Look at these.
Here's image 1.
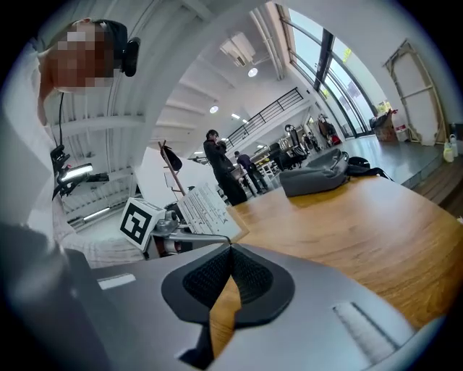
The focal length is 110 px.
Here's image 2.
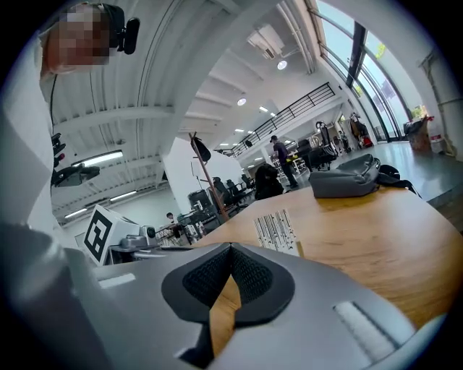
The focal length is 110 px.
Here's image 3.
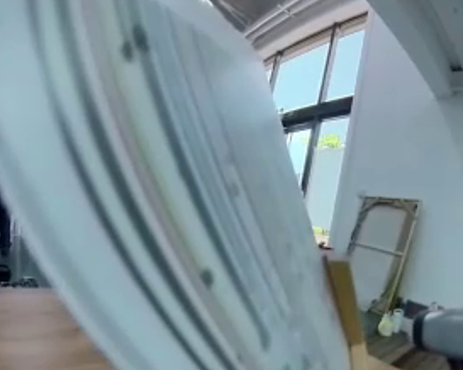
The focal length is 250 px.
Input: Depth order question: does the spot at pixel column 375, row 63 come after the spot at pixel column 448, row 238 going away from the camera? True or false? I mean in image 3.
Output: true
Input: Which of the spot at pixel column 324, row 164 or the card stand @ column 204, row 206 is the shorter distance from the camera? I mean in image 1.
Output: card stand @ column 204, row 206
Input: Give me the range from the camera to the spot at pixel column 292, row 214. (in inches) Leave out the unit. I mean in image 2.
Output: 18.2
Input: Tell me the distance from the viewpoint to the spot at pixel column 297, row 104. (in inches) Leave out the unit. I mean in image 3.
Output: 184.1
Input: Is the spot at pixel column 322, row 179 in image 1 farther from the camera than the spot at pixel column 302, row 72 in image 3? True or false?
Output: false
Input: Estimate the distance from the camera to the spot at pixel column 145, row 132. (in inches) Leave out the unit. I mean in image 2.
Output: 76.0
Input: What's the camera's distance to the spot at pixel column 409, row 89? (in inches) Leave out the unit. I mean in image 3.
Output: 98.6
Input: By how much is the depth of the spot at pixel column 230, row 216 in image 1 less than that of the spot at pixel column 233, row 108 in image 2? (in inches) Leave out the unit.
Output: 204.4
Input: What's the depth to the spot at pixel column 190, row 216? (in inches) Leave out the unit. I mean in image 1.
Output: 8.4
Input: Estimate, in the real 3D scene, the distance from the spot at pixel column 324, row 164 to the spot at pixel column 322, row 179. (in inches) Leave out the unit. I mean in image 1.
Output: 13.7
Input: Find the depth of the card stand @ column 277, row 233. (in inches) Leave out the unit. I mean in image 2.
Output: 9.4
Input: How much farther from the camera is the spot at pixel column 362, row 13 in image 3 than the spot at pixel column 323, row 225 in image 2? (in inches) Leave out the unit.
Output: 140.7
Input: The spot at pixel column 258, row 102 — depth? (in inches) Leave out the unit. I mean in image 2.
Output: 203.0
